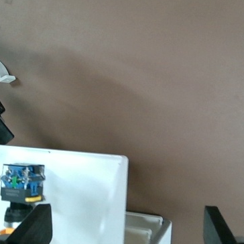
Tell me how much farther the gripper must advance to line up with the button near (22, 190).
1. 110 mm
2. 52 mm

1.

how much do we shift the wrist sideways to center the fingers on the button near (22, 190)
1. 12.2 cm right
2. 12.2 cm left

2.

